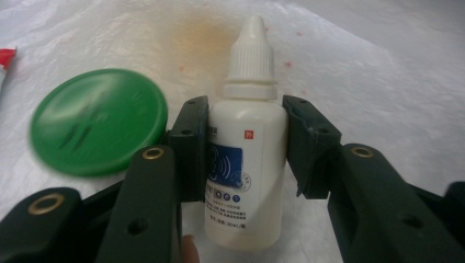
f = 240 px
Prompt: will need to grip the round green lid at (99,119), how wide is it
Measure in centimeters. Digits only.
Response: 3.8

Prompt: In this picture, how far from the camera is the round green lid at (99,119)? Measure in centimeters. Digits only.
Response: 7.2

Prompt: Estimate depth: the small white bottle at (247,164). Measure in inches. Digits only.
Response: 3.1

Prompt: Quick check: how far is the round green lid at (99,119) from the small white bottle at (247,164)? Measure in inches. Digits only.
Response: 1.9

